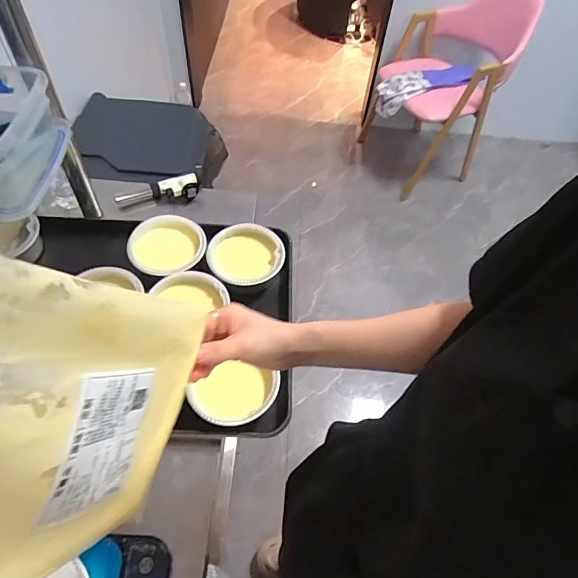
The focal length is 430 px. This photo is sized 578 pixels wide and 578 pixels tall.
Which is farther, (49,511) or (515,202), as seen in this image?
(515,202)

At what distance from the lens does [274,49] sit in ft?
8.074

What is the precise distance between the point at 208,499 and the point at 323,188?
1.634 metres

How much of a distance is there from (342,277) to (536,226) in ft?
4.561

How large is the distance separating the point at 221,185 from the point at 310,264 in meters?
0.620

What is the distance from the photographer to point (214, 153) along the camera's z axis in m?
1.234

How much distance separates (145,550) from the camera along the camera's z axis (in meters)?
0.538

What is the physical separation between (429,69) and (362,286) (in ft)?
3.111

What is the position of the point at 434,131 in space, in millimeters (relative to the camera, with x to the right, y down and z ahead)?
(747, -813, 2247)

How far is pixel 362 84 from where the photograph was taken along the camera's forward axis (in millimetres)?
2486

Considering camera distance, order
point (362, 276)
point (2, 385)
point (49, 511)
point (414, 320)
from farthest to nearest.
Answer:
1. point (362, 276)
2. point (414, 320)
3. point (49, 511)
4. point (2, 385)

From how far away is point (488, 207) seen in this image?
1991 mm

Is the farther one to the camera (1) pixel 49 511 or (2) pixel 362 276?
(2) pixel 362 276

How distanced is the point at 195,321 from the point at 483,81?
1.694 m

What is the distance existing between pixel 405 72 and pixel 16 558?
6.588 feet

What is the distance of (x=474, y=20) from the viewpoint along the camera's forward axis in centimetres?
171.3

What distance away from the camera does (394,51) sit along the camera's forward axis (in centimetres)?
198.5

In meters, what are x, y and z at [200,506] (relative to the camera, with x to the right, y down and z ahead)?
(-0.124, 0.303, 0.608)

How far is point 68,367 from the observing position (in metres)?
0.250

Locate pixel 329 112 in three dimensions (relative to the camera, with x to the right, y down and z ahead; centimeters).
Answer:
(21.4, -93.8, 230.1)

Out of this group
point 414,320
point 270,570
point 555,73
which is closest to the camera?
point 414,320

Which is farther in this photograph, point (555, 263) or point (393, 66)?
point (393, 66)

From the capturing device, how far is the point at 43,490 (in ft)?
0.832
